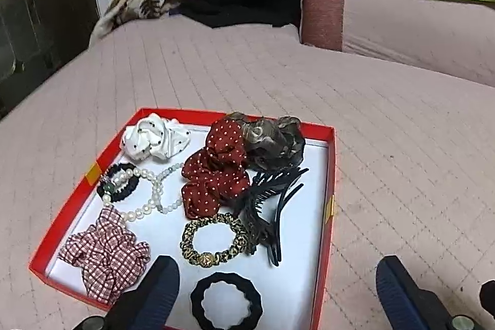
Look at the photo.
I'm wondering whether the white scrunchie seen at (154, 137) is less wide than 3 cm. Nope.
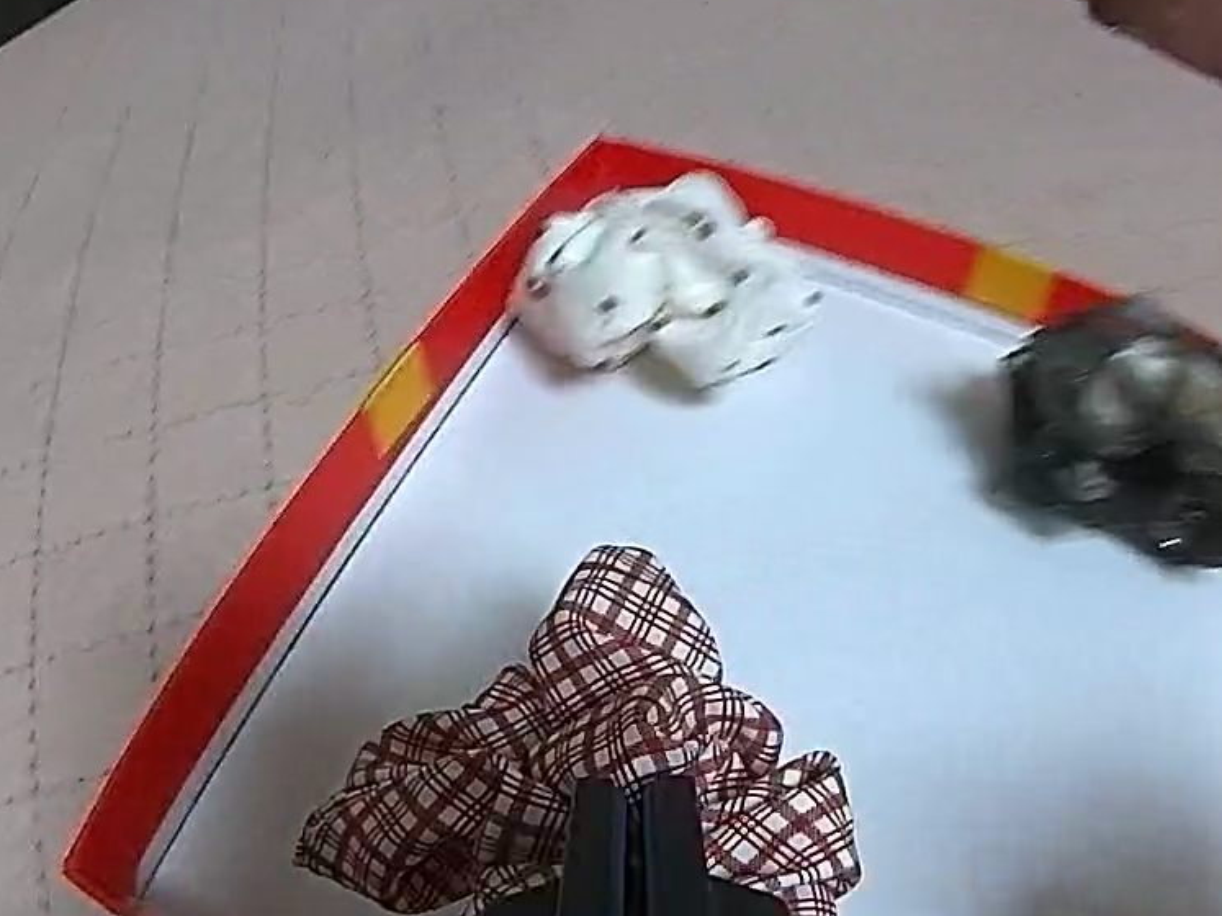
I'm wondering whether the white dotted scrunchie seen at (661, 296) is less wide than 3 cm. Nope.
